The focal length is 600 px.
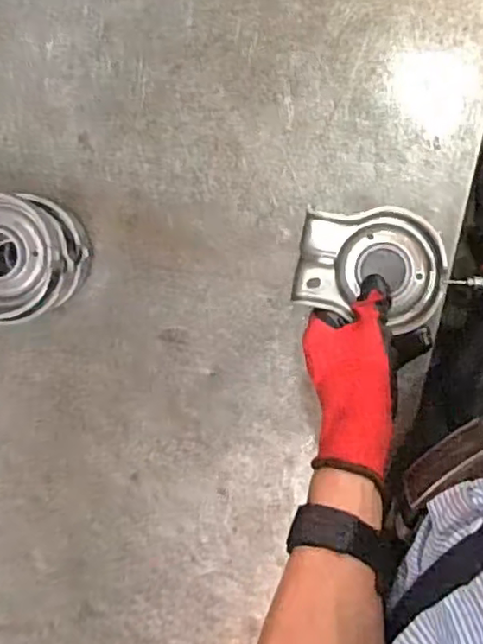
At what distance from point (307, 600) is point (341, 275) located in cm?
24.2

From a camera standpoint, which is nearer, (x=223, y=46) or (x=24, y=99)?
(x=223, y=46)

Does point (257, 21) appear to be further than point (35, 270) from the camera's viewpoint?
No

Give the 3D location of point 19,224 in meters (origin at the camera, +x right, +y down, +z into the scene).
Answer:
(-0.180, -0.088, 0.535)

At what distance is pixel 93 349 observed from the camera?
0.598 m

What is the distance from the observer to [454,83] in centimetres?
45.4

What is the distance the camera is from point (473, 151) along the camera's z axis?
18.13 inches

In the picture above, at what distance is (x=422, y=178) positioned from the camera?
47.7cm

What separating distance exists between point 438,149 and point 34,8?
1.270ft

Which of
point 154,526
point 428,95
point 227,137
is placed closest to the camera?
point 428,95

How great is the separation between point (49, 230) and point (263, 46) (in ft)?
0.789

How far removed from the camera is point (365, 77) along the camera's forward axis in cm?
47.5

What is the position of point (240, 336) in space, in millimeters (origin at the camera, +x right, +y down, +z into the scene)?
(4, 8, 554)

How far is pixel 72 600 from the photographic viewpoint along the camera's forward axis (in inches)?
25.65

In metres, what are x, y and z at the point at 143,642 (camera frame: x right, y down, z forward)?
(-0.081, 0.291, 0.639)

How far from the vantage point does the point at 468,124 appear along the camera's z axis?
45.8 centimetres

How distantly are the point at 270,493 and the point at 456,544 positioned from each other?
0.238m

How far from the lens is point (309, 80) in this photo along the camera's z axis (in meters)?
0.488

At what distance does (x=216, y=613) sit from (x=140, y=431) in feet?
0.600

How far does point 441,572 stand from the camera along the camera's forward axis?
0.361 metres

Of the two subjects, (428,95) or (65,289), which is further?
(65,289)

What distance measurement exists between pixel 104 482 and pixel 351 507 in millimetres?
302

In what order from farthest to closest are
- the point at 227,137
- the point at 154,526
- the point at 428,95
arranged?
the point at 154,526, the point at 227,137, the point at 428,95
